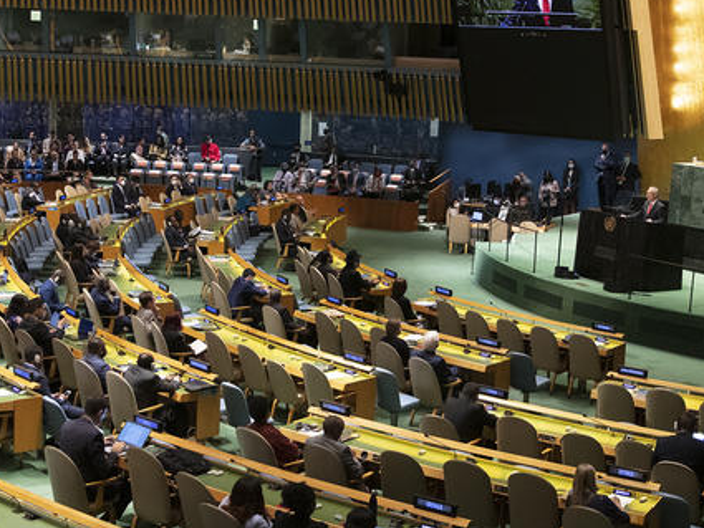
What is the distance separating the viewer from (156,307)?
14961 millimetres

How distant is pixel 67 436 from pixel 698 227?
12558 millimetres

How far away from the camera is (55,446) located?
33.3 feet

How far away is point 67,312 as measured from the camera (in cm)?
1482

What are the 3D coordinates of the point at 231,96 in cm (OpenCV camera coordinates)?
(-282, -393, 3041)

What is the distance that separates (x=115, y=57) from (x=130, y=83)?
0.71 meters

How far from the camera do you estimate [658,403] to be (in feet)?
39.0

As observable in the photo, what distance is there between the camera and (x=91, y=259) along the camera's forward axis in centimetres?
1810

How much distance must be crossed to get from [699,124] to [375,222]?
7474mm

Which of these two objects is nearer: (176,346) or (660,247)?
(176,346)

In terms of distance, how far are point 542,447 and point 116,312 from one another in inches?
249

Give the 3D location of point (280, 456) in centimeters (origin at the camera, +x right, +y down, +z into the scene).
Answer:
(-55, 150, 1002)

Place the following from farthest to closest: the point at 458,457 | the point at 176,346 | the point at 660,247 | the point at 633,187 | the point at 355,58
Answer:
the point at 355,58, the point at 633,187, the point at 660,247, the point at 176,346, the point at 458,457

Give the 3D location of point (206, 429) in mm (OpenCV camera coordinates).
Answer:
(-1345, 1540, 11991)

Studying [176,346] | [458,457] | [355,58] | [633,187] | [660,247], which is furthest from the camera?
[355,58]

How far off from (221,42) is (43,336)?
1824 centimetres

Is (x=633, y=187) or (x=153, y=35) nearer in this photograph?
(x=633, y=187)

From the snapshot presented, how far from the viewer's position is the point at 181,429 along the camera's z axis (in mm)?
11794

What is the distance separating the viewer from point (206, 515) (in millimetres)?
8345

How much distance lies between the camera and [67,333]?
13605 millimetres

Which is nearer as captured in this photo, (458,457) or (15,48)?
(458,457)

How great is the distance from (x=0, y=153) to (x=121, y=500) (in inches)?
907

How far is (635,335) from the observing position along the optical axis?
17.3m
